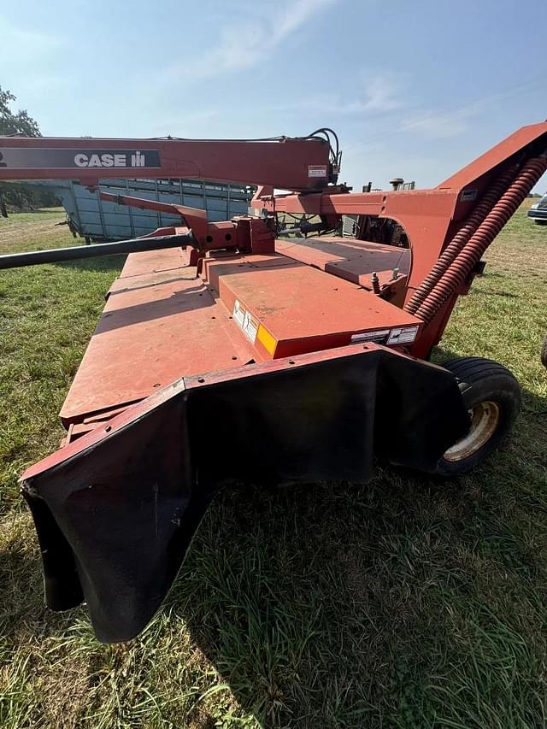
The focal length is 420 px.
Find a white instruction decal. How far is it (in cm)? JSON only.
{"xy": [245, 321], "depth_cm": 190.2}
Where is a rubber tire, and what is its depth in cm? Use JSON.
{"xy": [479, 391], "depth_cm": 198.6}
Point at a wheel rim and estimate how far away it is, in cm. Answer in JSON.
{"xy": [476, 431], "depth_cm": 227.6}
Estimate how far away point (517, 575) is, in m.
1.78
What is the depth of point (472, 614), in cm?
165.4
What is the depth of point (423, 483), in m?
2.20
